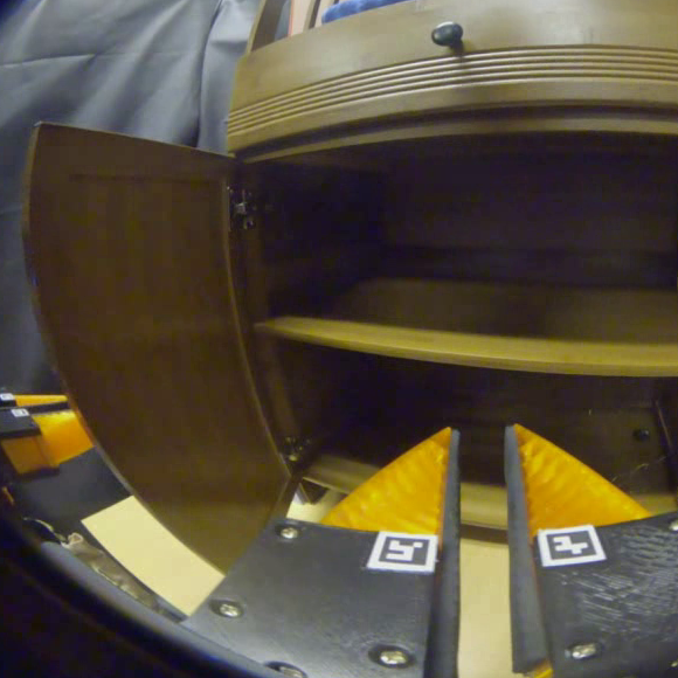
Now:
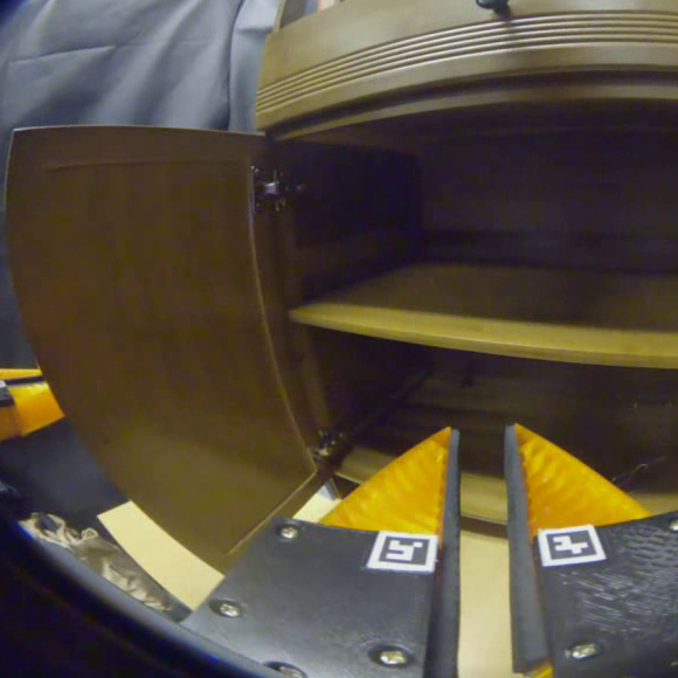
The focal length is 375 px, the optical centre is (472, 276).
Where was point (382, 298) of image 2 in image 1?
[344, 312]
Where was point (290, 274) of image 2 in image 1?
[257, 288]
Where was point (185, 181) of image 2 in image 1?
[163, 201]
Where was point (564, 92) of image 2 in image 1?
[508, 126]
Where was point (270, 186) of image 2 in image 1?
[240, 206]
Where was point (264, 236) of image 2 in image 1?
[235, 253]
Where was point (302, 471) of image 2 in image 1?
[278, 476]
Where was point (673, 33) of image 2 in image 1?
[614, 68]
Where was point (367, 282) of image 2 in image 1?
[330, 296]
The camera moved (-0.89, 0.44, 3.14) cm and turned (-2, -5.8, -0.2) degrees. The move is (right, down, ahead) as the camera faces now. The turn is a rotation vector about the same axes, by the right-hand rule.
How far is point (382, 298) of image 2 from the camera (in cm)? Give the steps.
Match in image 1: (344, 312)
Lens distortion: small
Without the rotation = (344, 312) rotated by (2, 5.8, 0.2) degrees = (385, 298)
Parallax in x = 385 - 382 = 3 px, too small to triangulate
Depth by eye ~ 42.1 cm
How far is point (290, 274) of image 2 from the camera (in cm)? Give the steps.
Match in image 1: (257, 288)
Lens distortion: too large to triangulate
Depth by eye ~ 37.3 cm
